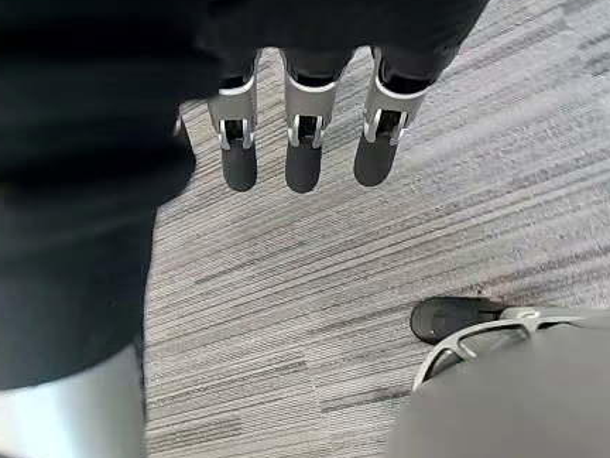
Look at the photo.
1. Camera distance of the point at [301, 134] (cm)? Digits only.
17.3
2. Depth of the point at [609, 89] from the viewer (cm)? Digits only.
51.7
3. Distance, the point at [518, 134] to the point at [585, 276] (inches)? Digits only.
6.9
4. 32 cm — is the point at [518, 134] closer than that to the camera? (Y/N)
N
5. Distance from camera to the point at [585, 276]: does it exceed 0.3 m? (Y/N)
Y
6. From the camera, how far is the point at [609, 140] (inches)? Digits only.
20.1
